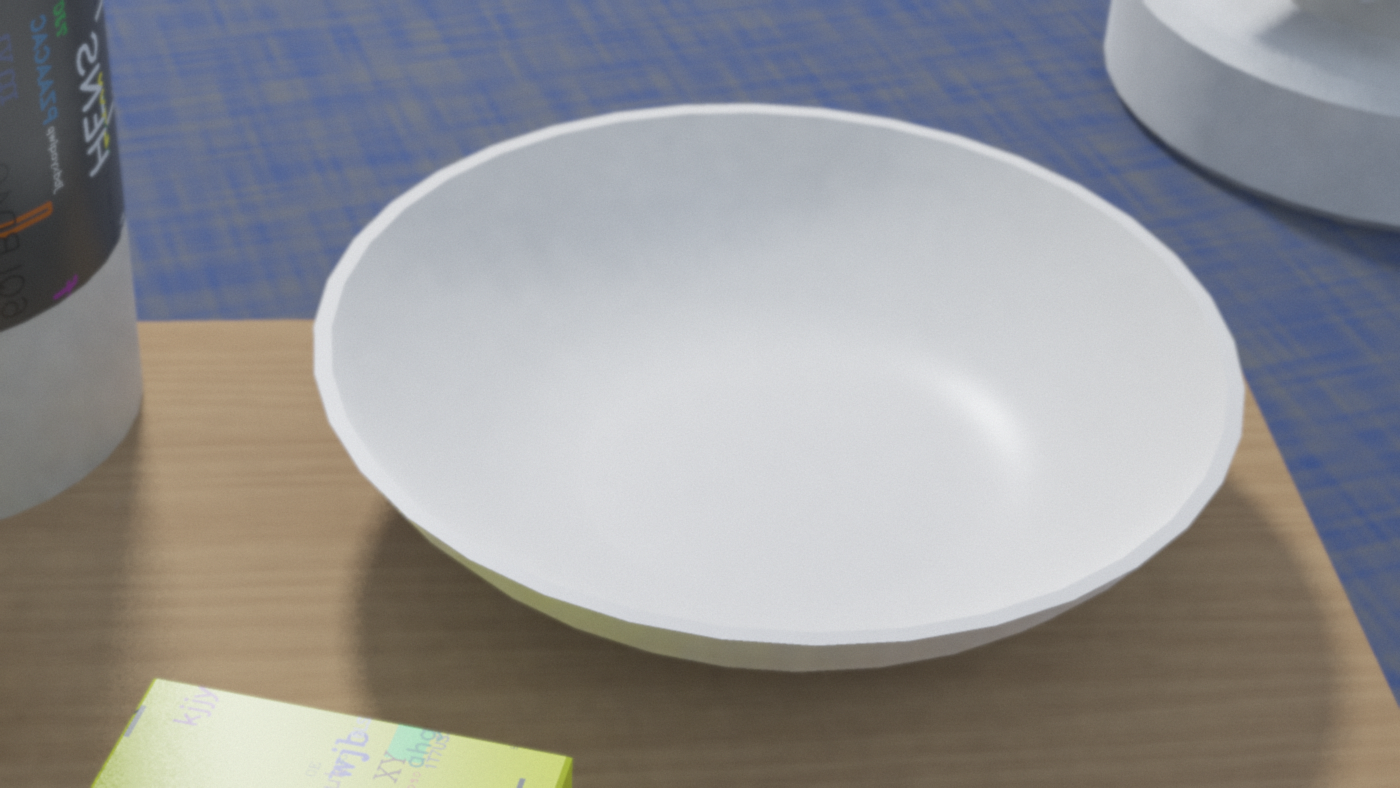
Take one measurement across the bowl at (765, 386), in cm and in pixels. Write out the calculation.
True size ≈ 16.4 cm
Edge pixels: (315, 356), (1241, 419)
Apparent size = sqrt((1241 - 315)^2 + (419 - 356)^2) = 928 px
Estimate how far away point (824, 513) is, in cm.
45.5
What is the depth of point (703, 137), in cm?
50.8
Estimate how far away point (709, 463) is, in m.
0.466
